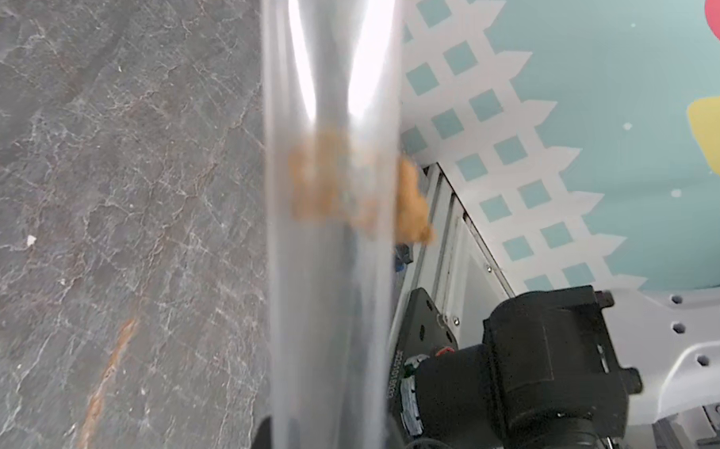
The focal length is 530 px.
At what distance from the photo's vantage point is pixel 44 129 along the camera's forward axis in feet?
0.754

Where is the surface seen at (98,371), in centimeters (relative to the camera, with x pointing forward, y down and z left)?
(22.3, 5.6, 10.9)

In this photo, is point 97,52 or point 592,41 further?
point 592,41

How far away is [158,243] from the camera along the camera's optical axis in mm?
267

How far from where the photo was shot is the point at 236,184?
33.4cm

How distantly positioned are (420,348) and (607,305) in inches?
5.76

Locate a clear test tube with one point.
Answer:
(335, 13)

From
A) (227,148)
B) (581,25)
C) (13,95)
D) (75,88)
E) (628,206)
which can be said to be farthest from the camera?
(628,206)

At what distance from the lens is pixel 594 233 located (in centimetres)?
66.0

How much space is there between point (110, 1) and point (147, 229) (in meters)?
0.132

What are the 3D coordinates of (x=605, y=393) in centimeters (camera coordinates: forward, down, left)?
(33.7, 8.8, -14.0)

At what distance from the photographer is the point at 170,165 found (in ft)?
0.951

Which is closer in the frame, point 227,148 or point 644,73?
point 227,148

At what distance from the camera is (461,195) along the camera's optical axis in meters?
0.676

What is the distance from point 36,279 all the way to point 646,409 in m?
0.331

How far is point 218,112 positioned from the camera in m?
0.339

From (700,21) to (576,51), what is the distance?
110 millimetres

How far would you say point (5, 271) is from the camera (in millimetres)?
200
